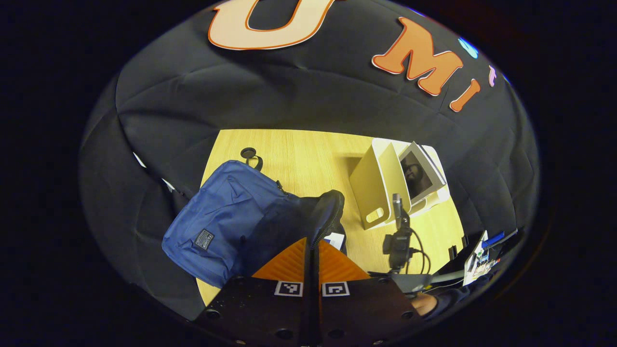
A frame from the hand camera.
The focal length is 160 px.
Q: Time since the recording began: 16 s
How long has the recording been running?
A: 16 s
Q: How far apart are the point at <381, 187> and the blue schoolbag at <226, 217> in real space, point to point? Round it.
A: 37 cm
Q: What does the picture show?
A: A fisheye view from above a gripper shows a blue bag and a cream-coloured holder on a light wooden table.
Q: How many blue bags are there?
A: One
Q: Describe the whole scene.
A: A light wooden table stands against dark fabric with large orange and white letters on it. A blue bag lies on the left side of the table, and a cream-coloured holder and a black device with a cable are on the right. The gripper's orange fingers reach in from the bottom.
